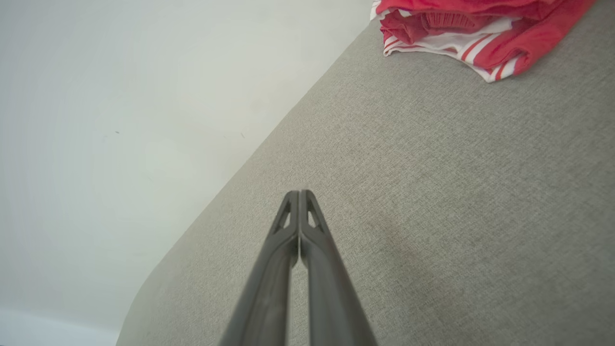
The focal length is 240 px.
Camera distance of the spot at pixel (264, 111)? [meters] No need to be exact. 0.63 m
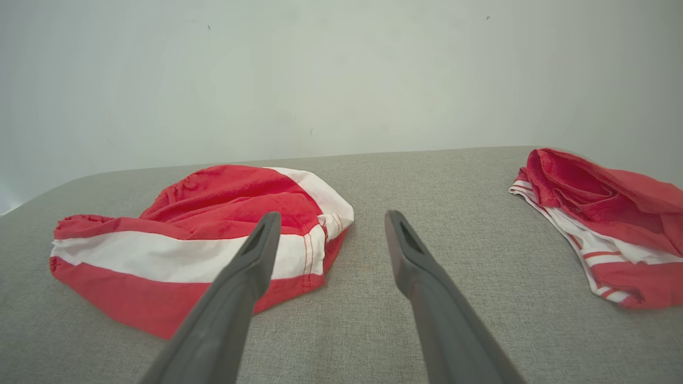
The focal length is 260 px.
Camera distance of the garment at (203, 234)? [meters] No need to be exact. 0.21 m
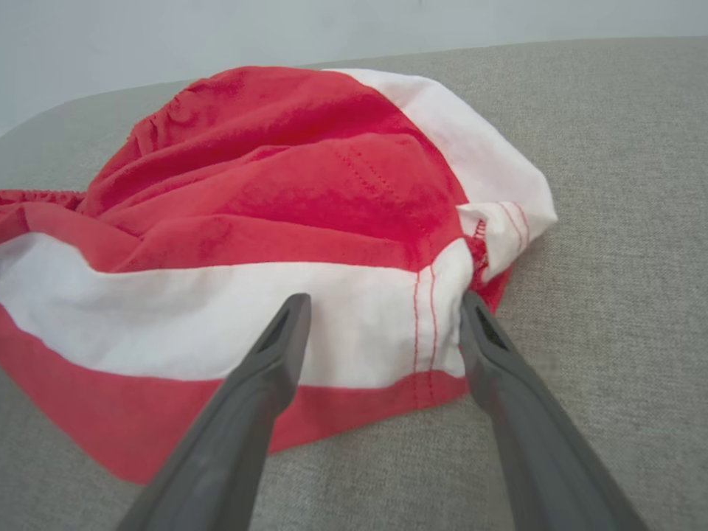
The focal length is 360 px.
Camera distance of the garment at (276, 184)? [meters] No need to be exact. 0.13 m
